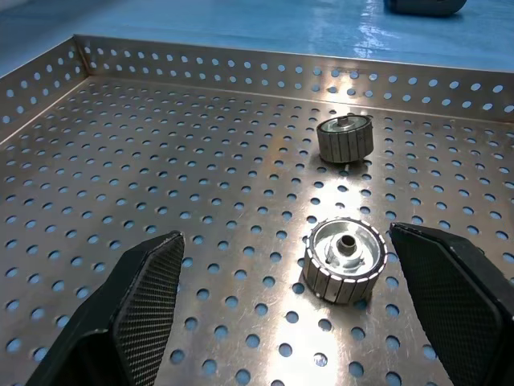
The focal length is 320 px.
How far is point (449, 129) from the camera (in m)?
0.28
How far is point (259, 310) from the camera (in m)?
0.18
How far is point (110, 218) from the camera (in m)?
0.22
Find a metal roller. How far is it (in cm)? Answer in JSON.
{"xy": [345, 251], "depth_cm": 16.7}
